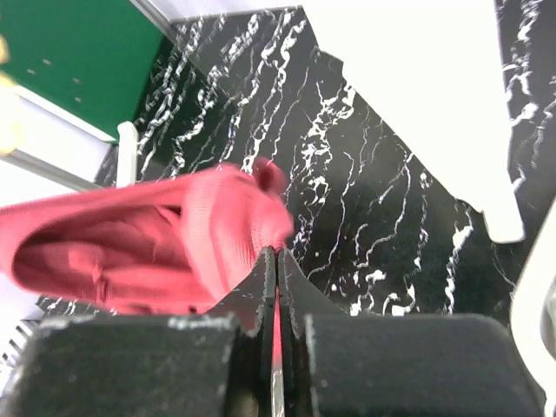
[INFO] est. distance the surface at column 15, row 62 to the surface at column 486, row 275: 75 centimetres
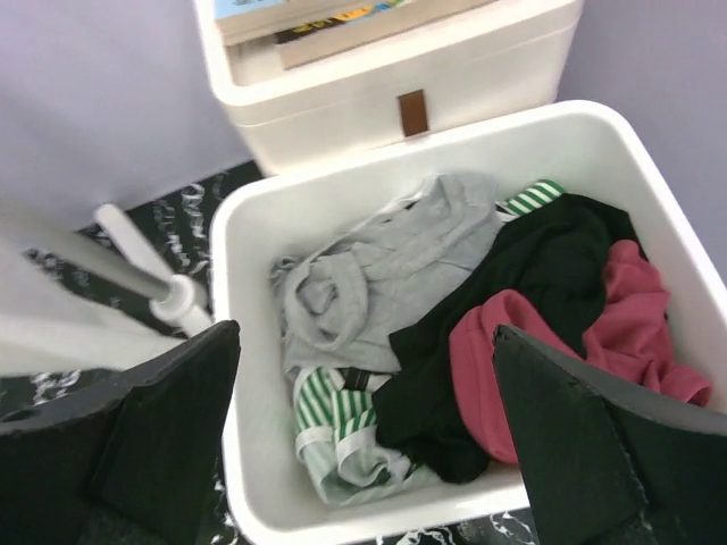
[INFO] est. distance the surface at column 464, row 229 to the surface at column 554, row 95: 14 centimetres
